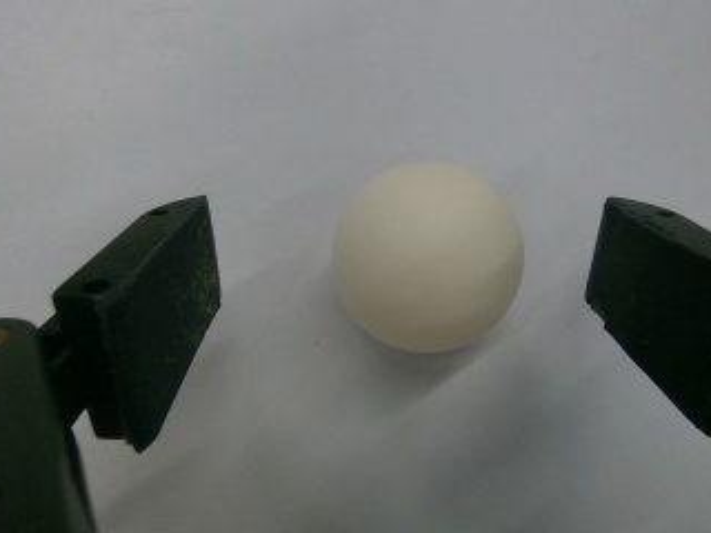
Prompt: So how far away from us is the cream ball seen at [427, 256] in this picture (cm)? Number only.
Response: 8.6

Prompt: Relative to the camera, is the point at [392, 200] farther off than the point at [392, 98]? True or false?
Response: False.

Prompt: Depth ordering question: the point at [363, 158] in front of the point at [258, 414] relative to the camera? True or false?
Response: False.

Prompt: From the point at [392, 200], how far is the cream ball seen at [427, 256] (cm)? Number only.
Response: 1.2

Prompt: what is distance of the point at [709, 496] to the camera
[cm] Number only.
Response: 10.4

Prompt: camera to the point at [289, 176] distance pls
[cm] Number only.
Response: 12.7

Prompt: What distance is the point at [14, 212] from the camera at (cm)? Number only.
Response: 12.3

